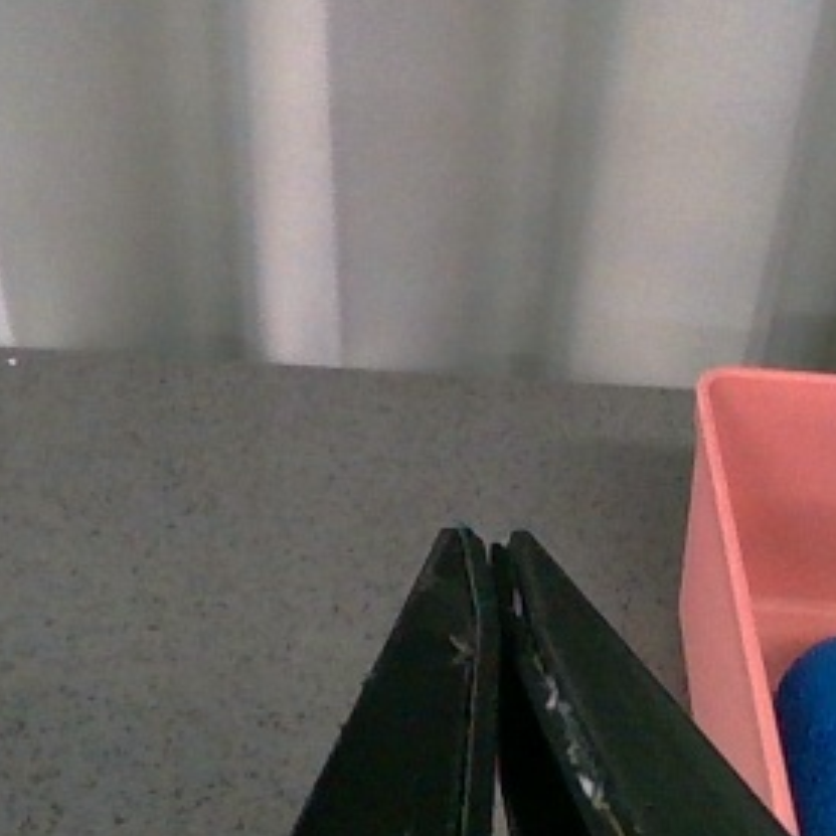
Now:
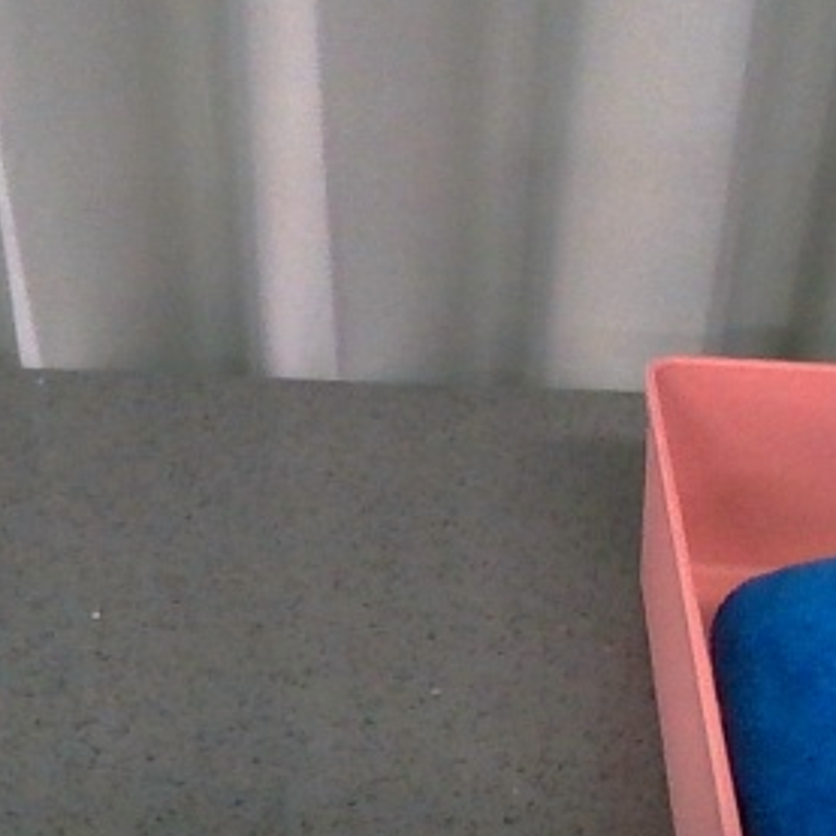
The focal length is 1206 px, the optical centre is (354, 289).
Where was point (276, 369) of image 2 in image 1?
[273, 351]
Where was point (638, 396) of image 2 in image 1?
[675, 396]
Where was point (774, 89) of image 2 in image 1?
out of view
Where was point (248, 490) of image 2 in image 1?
[239, 496]
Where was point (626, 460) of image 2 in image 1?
[660, 467]
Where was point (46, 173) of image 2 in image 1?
[18, 134]
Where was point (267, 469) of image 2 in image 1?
[260, 471]
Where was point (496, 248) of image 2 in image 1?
[520, 227]
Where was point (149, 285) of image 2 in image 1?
[133, 258]
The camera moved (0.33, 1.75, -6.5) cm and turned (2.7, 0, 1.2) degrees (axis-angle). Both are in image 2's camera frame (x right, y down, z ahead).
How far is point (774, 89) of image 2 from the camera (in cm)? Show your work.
Match in image 1: out of view, so can't triangulate
Depth ~ 57.9 cm
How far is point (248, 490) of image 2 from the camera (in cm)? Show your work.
Match in image 1: (239, 496)
Lens distortion: small
Corrected for the turn = (239, 496) rotated by (-2.7, 0, -1.2) degrees = (243, 557)
Parallax in y = 557 - 490 = 67 px
Pixels from centre = 557 - 289 = 268 px
Depth = (focal length * move down - pixels from centre * move ahead) / parallax = (1206 * 1.75 - 268 * (-6.5)) / 67 = (2110.5 - (-1742)) / 67 = 3852.5 / 67 = 57.5 cm
